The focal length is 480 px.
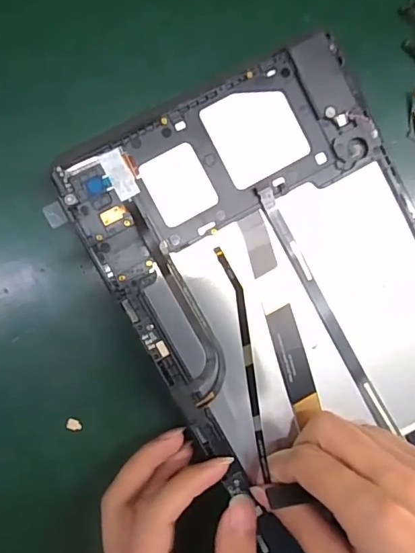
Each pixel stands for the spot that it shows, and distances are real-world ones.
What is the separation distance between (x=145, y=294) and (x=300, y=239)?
0.262ft

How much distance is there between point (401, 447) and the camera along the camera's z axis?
0.711 feet

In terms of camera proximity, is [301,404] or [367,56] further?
[367,56]

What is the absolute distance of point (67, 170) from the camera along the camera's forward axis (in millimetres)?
222

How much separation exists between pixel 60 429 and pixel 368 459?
6.00 inches

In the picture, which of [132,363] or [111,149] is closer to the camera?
[111,149]

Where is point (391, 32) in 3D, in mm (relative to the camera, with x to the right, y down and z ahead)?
(97, -129, 278)

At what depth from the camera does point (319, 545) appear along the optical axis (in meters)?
0.20

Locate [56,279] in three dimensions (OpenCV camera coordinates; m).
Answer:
(-0.079, 0.003, 0.246)

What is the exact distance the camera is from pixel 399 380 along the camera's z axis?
245mm

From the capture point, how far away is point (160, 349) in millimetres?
227

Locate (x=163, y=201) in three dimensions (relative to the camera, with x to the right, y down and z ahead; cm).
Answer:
(-2.2, -3.4, 23.1)

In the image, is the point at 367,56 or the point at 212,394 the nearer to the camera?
the point at 212,394

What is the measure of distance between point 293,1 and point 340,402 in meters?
0.21

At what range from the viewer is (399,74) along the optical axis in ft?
0.91

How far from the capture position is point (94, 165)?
225 millimetres

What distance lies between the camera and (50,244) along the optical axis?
0.24 m

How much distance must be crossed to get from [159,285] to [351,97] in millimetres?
128

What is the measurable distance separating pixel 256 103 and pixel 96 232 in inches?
3.86

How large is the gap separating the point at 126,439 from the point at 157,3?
0.23 metres

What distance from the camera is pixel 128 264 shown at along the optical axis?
0.23m
